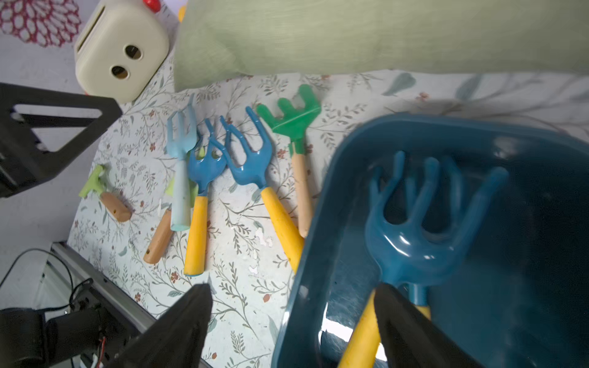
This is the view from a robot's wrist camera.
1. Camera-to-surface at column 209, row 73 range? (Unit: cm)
about 25.5 cm
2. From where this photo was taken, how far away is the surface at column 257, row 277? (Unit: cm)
about 25.8 cm
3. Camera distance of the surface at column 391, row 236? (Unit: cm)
about 16.9 cm
